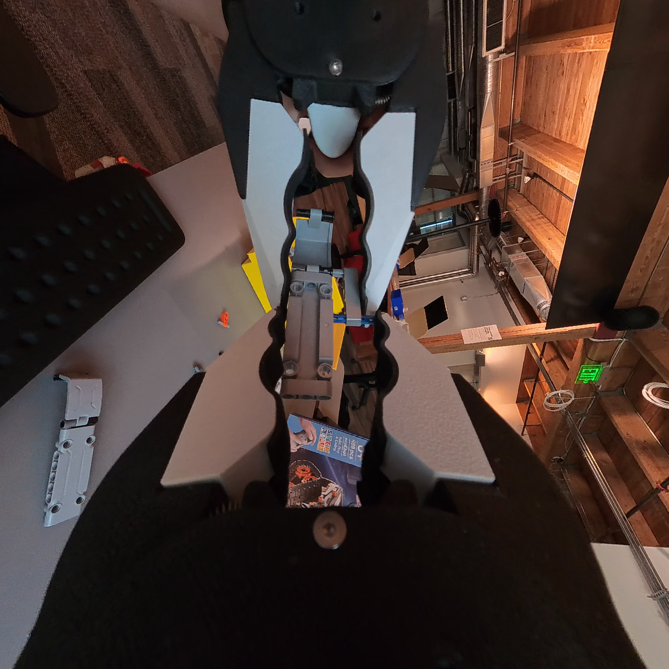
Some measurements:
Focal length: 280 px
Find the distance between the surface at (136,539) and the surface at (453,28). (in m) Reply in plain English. About 7.54 m.
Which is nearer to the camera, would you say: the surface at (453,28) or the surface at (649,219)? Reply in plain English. The surface at (649,219) is in front.
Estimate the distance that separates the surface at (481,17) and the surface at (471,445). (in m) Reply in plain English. Roughly 7.14 m in a straight line.
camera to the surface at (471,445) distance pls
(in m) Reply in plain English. Somewhere near 0.07 m.
